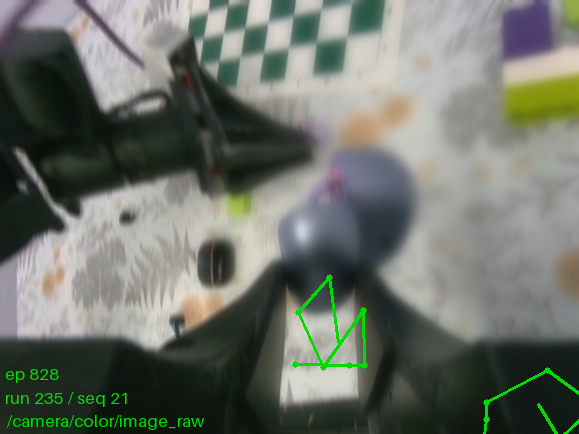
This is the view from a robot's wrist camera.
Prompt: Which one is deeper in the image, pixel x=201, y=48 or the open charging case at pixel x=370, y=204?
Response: Pixel x=201, y=48 is the farther one.

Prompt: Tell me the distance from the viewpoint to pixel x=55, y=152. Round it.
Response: The depth is 29 centimetres.

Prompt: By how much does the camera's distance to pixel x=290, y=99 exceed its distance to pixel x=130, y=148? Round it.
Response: The gap is 13 centimetres.

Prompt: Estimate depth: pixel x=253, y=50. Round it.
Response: 47 centimetres.

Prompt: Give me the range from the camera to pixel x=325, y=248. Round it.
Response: Looks like 12 centimetres.

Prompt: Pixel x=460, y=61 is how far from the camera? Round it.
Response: Around 33 centimetres.

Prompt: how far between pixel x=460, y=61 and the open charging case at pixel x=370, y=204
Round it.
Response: Just about 27 centimetres.

